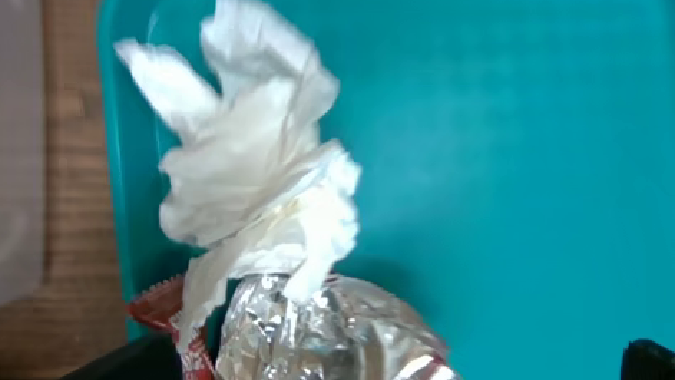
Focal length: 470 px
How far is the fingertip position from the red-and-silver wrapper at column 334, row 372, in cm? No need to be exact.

~11 cm.

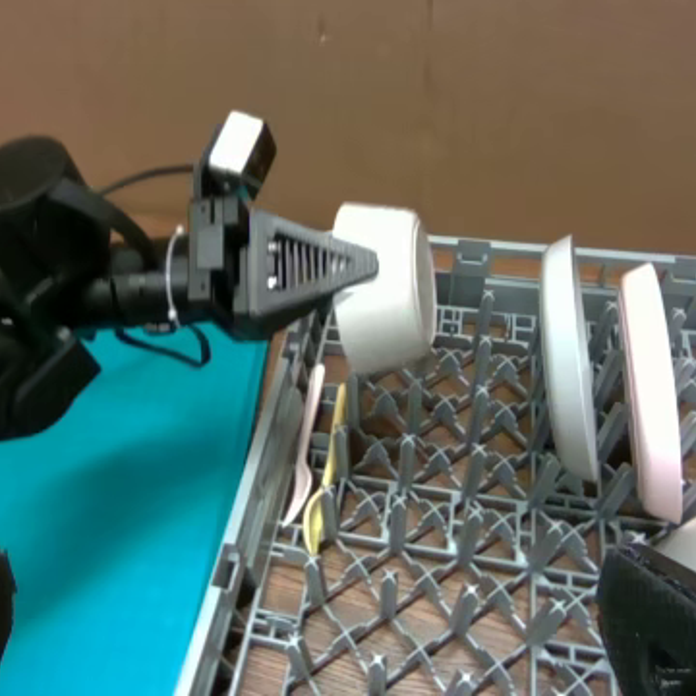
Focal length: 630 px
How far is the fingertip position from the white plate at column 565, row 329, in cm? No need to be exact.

~34 cm.

